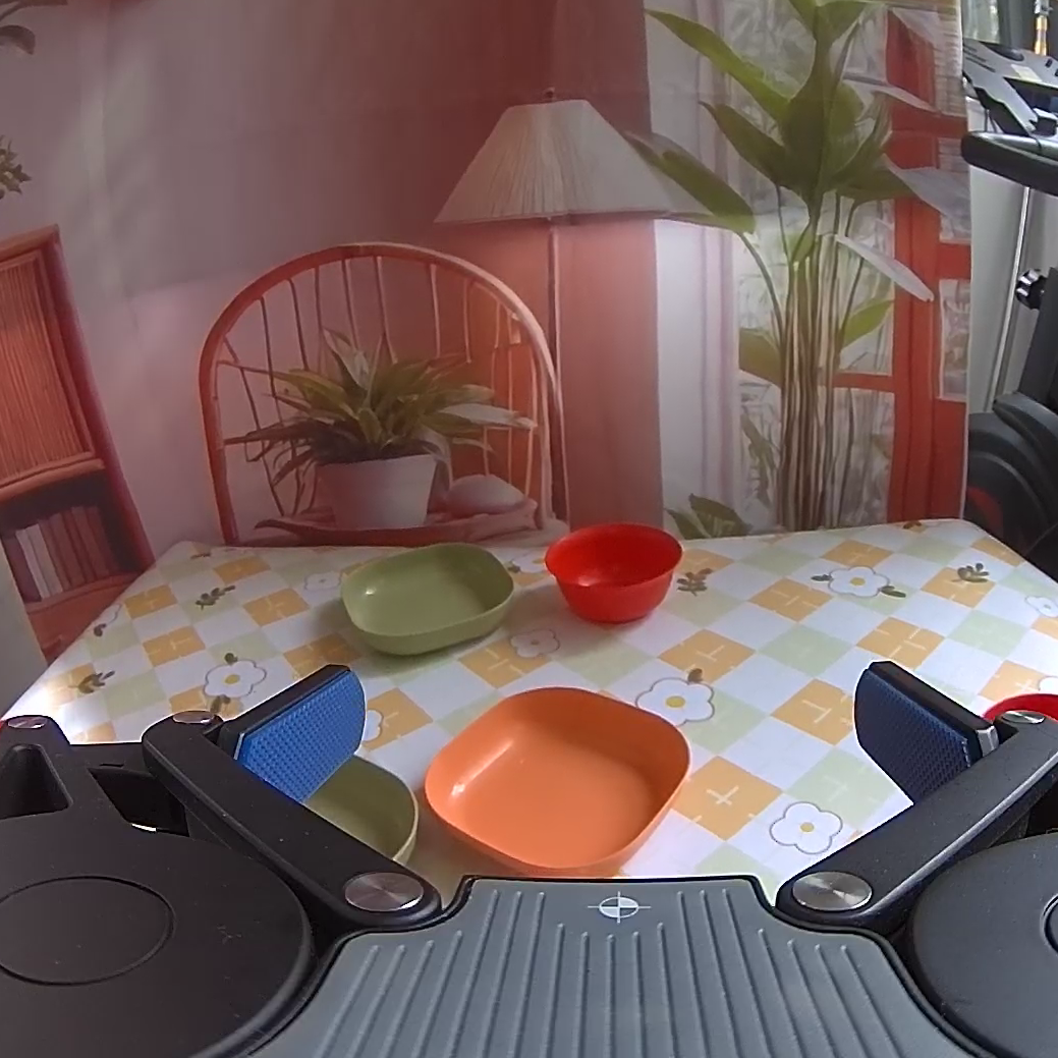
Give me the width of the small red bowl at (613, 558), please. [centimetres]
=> 11
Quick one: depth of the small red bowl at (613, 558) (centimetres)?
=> 69
